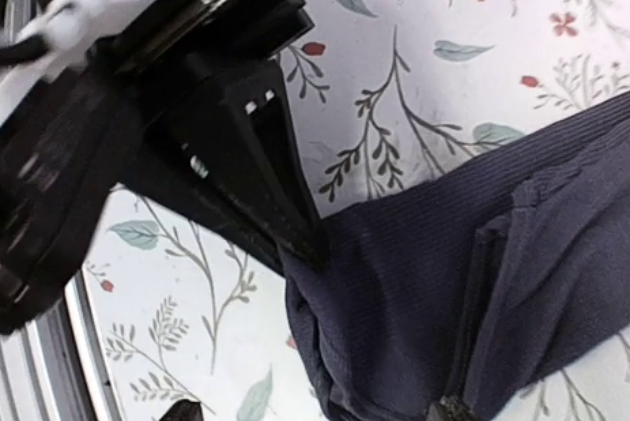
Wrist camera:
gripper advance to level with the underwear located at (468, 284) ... 0.07m.
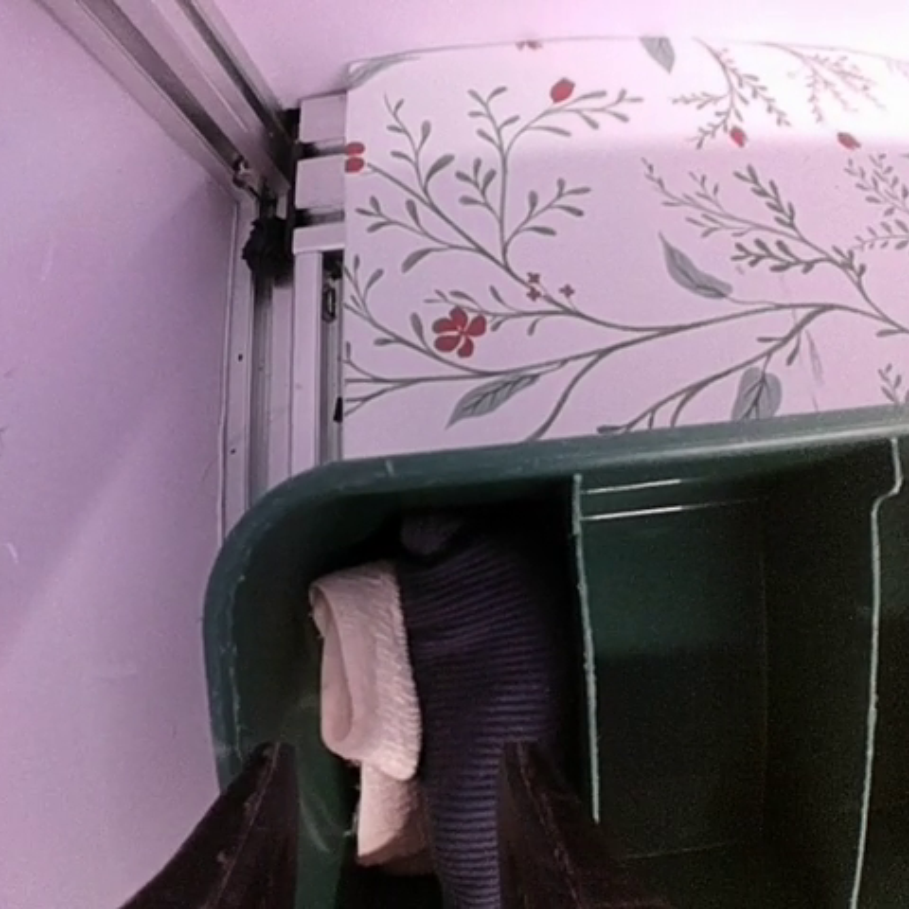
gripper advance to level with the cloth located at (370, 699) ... 0.03m.
